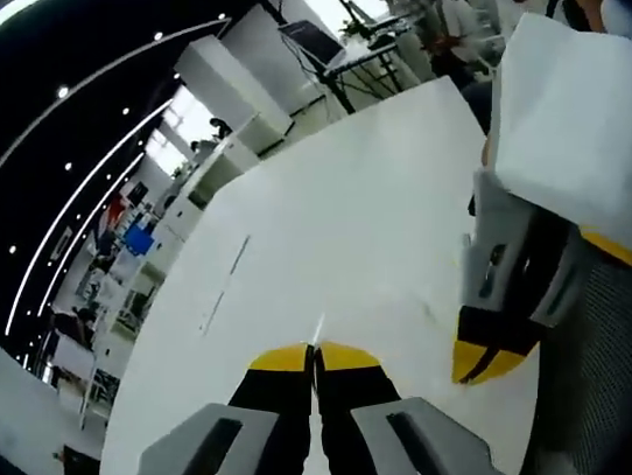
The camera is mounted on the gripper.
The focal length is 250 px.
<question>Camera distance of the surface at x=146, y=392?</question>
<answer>approx. 19.6 in</answer>
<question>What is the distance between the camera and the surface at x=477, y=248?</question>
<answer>approx. 3.9 in</answer>
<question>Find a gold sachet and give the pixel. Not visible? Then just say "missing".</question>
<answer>missing</answer>
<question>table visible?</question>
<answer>yes</answer>
